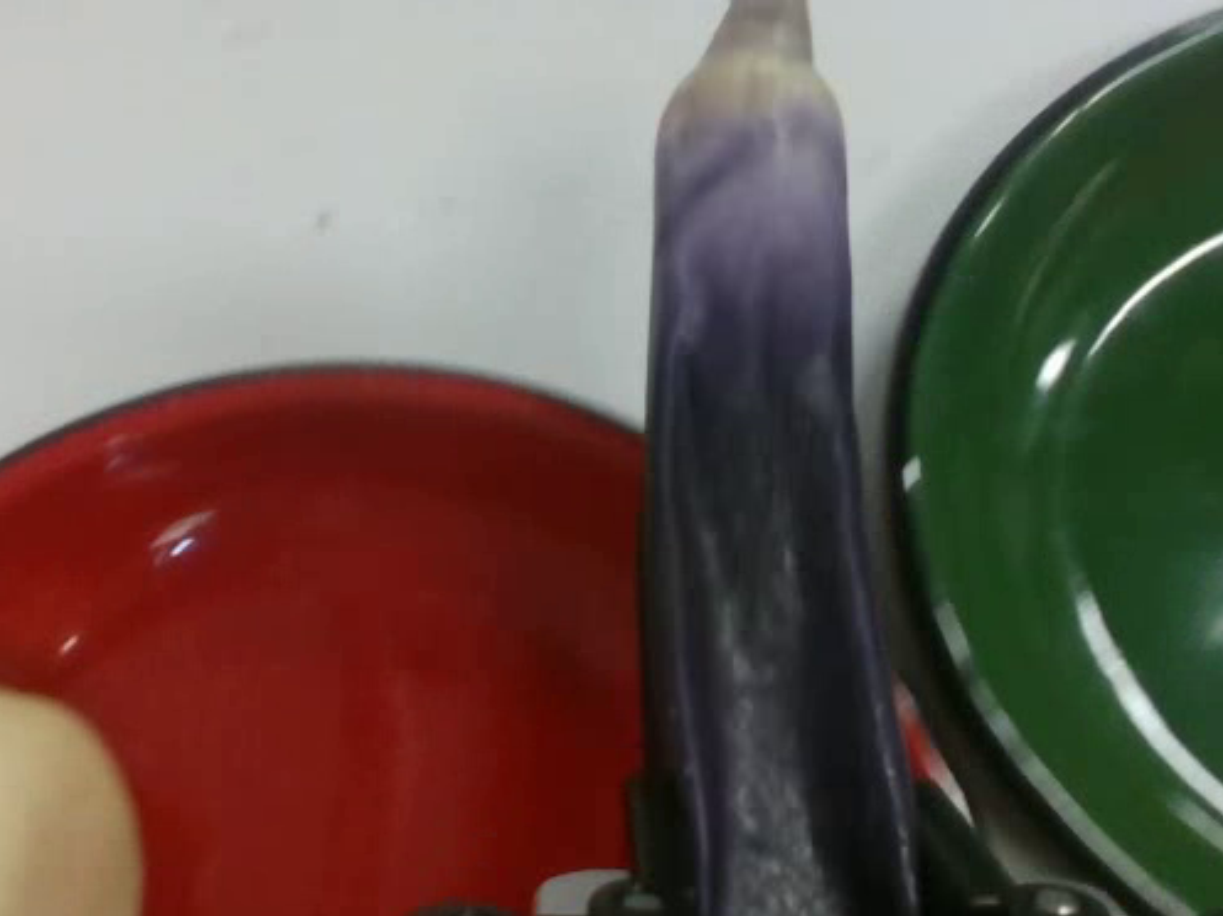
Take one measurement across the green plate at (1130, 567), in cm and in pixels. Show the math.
Physical size ≈ 14.9 cm
Edge pixels: (1108, 75), (1108, 872)
Apparent size = 872 − 75 = 797 px
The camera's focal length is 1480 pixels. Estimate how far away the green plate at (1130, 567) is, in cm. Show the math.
Distance from the camera = focal length × physical size / apparent size = 1480 × 14.9 / 797 = 27.7 cm
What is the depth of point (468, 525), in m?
0.305
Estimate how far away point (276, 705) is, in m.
0.306
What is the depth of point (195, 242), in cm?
34.8
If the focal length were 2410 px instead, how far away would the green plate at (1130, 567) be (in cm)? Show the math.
Distance from the camera = focal length × physical size / apparent size = 2410 × 14.9 / 797 = 45.1 cm
